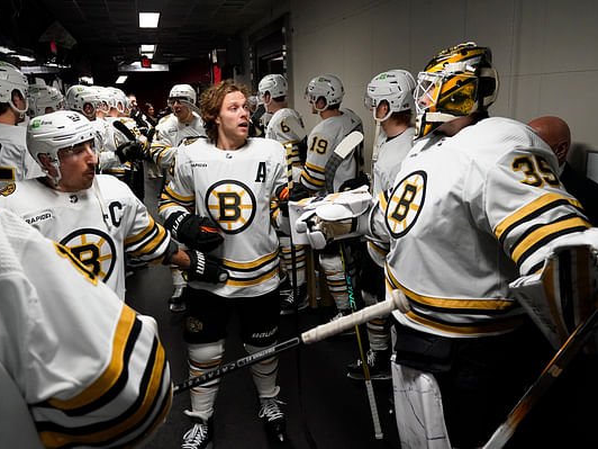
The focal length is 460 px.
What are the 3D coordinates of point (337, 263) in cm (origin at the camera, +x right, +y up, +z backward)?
(29, -30, -347)

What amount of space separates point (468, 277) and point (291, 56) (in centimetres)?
721

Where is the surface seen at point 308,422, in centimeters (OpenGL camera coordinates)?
(5, -113, -260)

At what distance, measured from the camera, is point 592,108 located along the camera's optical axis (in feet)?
7.98

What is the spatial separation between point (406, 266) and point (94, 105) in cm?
456

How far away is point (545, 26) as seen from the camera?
2709mm

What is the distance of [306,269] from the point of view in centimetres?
407

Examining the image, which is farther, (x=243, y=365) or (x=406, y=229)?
(x=406, y=229)

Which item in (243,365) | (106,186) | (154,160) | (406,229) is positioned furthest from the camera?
(154,160)

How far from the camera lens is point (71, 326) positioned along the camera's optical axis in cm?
70

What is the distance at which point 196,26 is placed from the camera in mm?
10447

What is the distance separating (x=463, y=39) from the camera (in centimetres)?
348

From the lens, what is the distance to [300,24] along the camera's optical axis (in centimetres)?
729

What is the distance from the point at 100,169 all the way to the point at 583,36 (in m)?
3.94

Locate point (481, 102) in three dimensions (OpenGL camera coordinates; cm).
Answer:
(65, 43, -162)

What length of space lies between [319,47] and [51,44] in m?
5.11

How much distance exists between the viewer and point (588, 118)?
2.46 m

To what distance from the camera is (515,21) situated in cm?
294

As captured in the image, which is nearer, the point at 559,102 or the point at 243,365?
the point at 243,365

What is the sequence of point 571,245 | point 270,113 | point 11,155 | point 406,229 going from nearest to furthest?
point 571,245
point 406,229
point 11,155
point 270,113

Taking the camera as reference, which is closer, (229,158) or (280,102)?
(229,158)

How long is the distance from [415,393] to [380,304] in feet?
1.75

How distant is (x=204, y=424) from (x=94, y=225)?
127 cm
